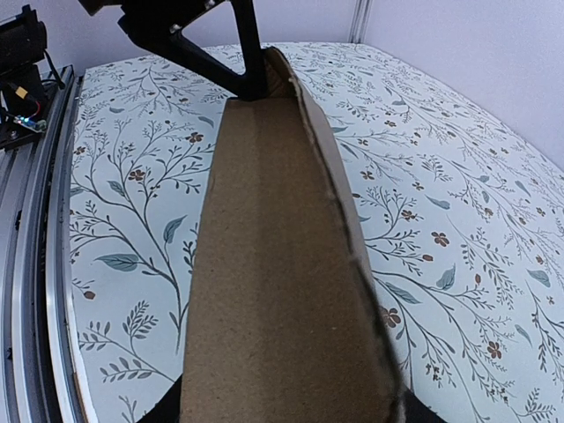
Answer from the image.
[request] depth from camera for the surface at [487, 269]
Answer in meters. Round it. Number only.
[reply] 0.21
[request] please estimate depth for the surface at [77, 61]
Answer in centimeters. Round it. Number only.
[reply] 47
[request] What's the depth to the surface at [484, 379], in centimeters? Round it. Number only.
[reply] 15
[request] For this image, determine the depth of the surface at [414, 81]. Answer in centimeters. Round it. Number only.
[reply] 54
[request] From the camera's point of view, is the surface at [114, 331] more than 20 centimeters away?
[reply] no
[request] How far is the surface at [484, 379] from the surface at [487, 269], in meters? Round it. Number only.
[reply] 0.10
